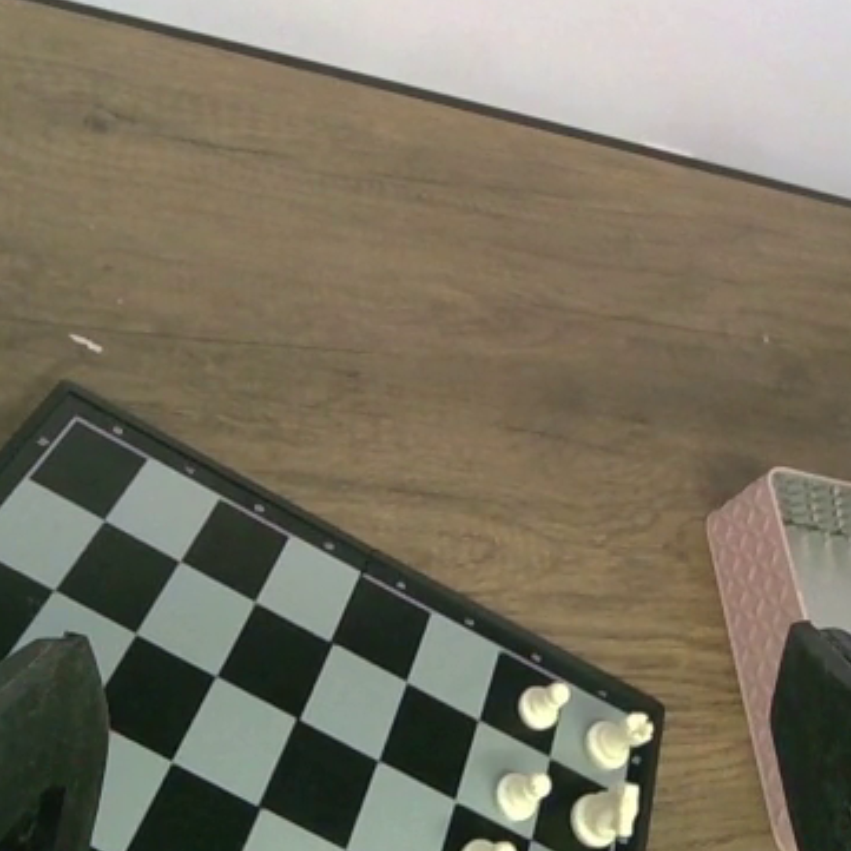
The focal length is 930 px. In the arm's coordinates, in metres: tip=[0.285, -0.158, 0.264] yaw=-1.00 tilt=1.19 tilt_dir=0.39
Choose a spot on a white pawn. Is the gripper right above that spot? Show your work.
White pawn: at (611, 739)
Spot straight below the gripper: below the image
Offset right in the image ~ 0.172 m
Offset up in the image ~ 0.087 m
Image right, in the arm's axes = (cos(yaw), sin(yaw)) = (cos(-1.00), sin(-1.00)) = (0.540, -0.841)
Image up, in the arm's axes = (-sin(yaw), cos(yaw)) = (0.841, 0.540)
Move = offset right * image right + offset up * image up = 0.172 * (0.540, -0.841) + 0.087 * (0.841, 0.540) = (0.166, -0.098) m
Goal = tip + move = (0.285, -0.158) + (0.166, -0.098) = (0.451, -0.256) m
Length of the move = sqrt(0.166**2 + (-0.098)**2) = 0.193 m
Lined up (within 0.02 m)? 0.193 >= 0.02, so no
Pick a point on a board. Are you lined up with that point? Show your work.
Board: at (319, 727)
Spot straight below the gripper: below the image
Offset right in the image ~ 0.056 m
Offset up in the image ~ 0.078 m
Image right, in the arm's axes = (cos(yaw), sin(yaw)) = (cos(-1.00), sin(-1.00)) = (0.540, -0.841)
Image up, in the arm's axes = (-sin(yaw), cos(yaw)) = (0.841, 0.540)
Move = offset right * image right + offset up * image up = 0.056 * (0.540, -0.841) + 0.078 * (0.841, 0.540) = (0.096, -0.005) m
Goal = tip + move = (0.285, -0.158) + (0.096, -0.005) = (0.381, -0.163) m
Length of the move = sqrt(0.096**2 + (-0.005)**2) = 0.096 m
Lined up (within 0.02 m)? 0.096 >= 0.02, so no
